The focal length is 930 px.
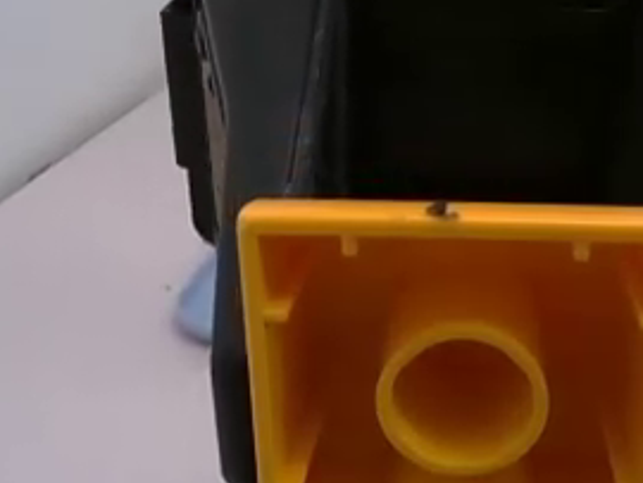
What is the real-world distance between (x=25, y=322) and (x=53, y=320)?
0.02 metres

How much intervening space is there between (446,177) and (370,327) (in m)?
0.07

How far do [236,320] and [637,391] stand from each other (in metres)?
0.04

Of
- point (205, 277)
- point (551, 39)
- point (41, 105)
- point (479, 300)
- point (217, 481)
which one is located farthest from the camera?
point (41, 105)

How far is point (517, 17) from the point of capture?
0.446 feet

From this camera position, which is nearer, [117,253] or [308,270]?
[308,270]

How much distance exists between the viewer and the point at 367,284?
7.9cm

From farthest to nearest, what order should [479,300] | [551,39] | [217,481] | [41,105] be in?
[41,105], [217,481], [551,39], [479,300]

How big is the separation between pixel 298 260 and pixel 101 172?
738 millimetres

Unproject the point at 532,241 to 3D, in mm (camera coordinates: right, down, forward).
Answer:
(17, 0, 74)

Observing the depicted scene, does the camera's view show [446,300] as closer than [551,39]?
Yes

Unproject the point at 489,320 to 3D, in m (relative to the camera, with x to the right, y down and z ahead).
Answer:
(0.014, 0.006, 0.074)

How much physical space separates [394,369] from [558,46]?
0.264 ft

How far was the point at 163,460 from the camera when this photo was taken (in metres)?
0.47

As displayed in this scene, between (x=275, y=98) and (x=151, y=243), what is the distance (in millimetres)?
593

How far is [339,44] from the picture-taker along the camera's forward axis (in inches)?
4.55

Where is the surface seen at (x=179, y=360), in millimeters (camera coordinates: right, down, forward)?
(-80, 69, 551)

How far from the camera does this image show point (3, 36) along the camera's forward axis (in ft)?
2.40

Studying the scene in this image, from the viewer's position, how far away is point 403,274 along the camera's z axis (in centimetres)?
7.8

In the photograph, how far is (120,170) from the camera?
0.80 m

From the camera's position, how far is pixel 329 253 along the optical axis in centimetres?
7.7

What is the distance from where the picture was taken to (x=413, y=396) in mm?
80

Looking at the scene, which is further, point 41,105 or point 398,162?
point 41,105
